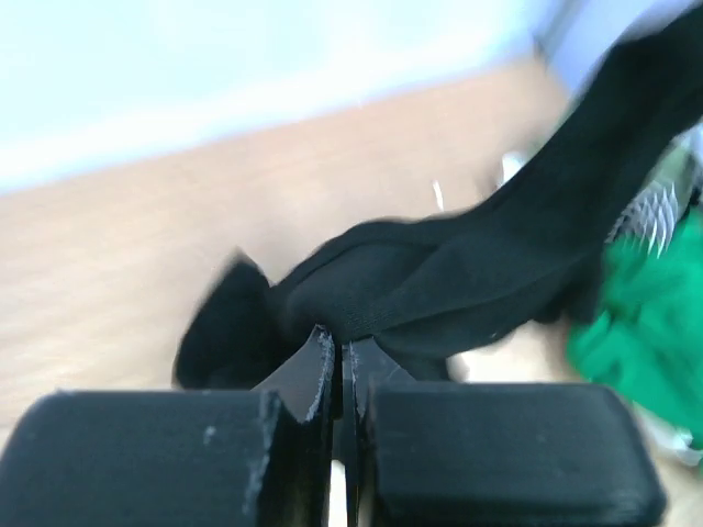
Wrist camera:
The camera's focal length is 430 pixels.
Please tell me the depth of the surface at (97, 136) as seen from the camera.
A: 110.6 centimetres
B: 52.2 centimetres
B
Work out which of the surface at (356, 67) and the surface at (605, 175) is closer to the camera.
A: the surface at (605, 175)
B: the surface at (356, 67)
A
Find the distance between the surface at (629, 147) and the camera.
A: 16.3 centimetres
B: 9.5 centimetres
A
